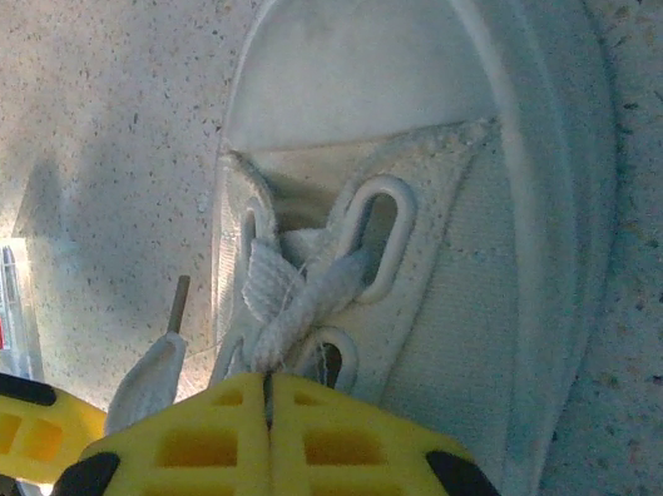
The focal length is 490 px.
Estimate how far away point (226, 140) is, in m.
0.128
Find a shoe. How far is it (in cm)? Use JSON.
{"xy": [416, 197], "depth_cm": 8.7}
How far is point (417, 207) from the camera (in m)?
0.087
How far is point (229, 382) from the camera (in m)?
0.085
